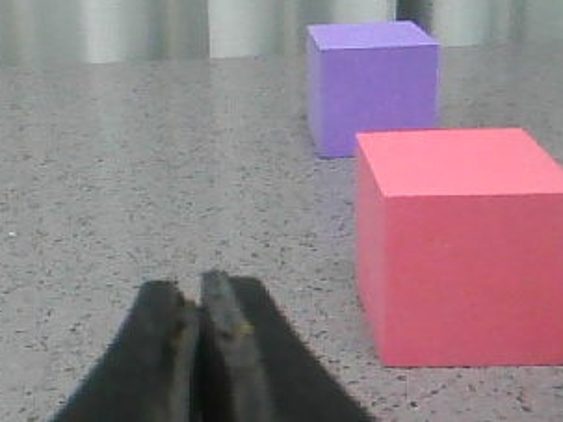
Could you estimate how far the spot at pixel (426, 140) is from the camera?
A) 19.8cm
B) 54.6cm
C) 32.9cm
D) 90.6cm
C
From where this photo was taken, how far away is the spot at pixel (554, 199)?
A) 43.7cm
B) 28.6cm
B
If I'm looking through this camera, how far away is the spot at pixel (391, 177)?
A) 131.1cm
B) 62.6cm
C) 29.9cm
C
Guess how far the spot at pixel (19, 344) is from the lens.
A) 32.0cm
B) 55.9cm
A
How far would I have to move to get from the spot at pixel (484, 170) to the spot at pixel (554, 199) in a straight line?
2.5cm
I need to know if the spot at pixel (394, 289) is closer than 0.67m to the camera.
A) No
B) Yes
B
